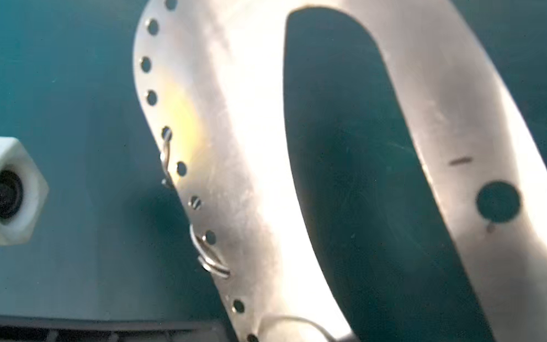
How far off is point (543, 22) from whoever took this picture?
99mm
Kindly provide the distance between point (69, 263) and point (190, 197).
95mm
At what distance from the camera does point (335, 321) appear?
109mm
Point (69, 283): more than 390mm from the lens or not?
No
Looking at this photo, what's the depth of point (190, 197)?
131mm
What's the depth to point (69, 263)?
184mm
